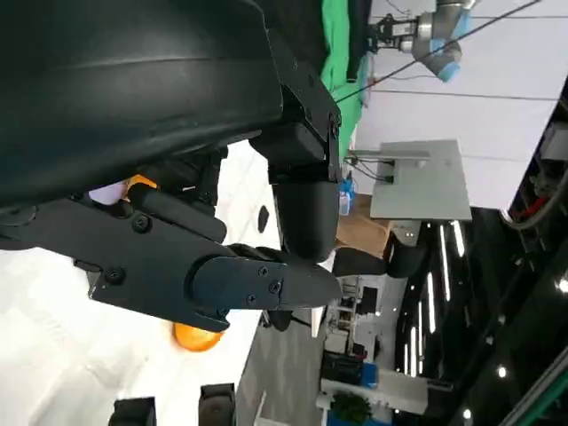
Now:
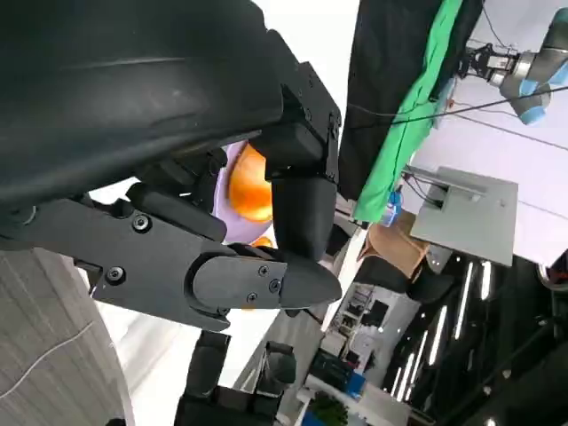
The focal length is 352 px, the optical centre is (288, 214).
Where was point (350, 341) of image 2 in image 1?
[352, 334]
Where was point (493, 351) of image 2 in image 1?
[484, 301]
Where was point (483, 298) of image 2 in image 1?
[461, 256]
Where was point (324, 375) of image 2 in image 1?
[337, 375]
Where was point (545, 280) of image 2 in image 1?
[510, 222]
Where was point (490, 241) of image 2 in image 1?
[446, 201]
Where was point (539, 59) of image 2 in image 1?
[437, 17]
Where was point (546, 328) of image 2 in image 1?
[523, 266]
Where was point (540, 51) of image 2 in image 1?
[436, 9]
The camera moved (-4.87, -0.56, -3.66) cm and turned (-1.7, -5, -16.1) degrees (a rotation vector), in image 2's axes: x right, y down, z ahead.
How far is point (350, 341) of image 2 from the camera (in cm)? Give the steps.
In image 1: (352, 334)
Lens distortion: small
Corrected for the turn = (352, 334) rotated by (1.7, 5, 16.1) degrees = (348, 342)
Shift in x = 348 - 350 = -2 px, too small to triangulate
Depth ≈ 575.8 cm
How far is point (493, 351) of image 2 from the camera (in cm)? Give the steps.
In image 1: (484, 301)
Lens distortion: small
Corrected for the turn = (484, 301) rotated by (1.7, 5, 16.1) degrees = (491, 352)
Shift in x = 491 - 493 = -2 px, too small to triangulate
Depth ≈ 397.6 cm
